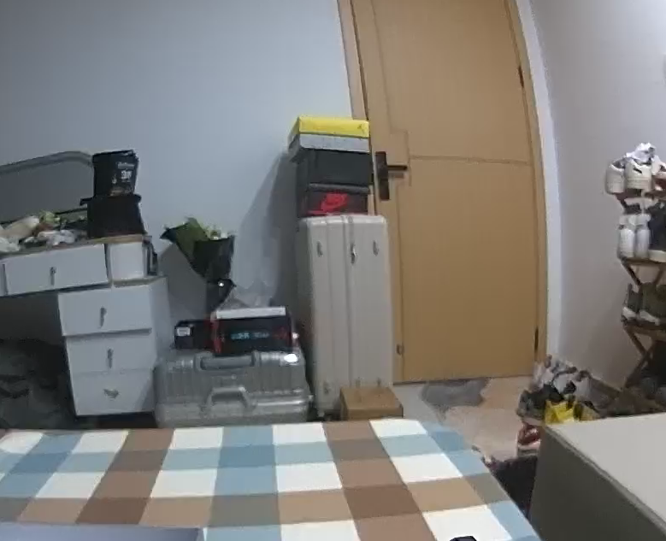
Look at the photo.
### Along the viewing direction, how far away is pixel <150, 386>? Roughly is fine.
Measured from the camera, pixel <150, 386> is 6 ft away.

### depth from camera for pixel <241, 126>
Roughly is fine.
In camera coordinates, pixel <241, 126> has a depth of 7 ft.

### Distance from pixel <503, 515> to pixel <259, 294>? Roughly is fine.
The real-world distance between pixel <259, 294> and pixel <503, 515> is approximately 5 ft.

